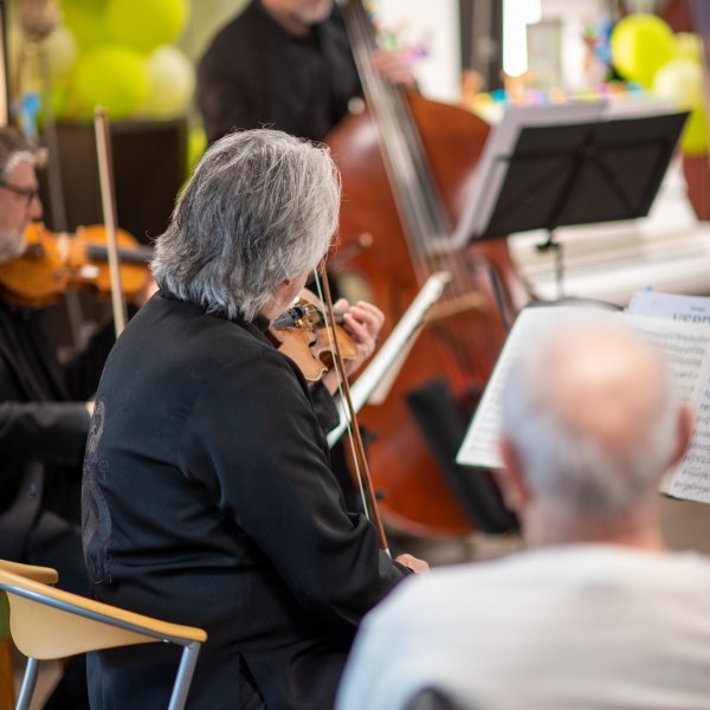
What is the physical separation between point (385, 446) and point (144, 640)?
11.3ft

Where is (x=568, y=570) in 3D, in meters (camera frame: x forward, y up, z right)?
(1.86, -0.17, 0.17)

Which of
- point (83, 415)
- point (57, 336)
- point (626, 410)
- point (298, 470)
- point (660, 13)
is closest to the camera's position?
point (626, 410)

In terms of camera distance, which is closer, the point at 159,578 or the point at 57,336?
the point at 159,578

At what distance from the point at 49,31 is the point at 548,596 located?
618 centimetres

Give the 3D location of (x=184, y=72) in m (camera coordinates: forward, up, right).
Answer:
(9.10, 1.09, -0.66)

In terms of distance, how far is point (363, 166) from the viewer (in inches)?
266

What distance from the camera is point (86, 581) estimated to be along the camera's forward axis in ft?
15.0

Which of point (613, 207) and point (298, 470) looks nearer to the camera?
point (298, 470)

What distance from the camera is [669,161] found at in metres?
6.15

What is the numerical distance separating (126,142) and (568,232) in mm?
1859

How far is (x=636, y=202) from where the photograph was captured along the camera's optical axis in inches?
247

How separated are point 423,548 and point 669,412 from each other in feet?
18.6

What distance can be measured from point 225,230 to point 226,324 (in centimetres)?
13

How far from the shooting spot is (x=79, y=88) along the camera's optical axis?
857 centimetres

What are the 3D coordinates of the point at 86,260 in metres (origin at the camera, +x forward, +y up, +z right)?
(5.60, 0.22, -0.64)

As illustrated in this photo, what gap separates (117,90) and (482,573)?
6.77 metres

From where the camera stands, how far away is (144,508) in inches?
123

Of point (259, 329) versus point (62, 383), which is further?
point (62, 383)

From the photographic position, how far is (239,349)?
3068 mm

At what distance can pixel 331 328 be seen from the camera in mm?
3686

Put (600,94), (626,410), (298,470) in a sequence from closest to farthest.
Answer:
1. (626,410)
2. (298,470)
3. (600,94)

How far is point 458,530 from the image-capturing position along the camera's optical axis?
651 centimetres
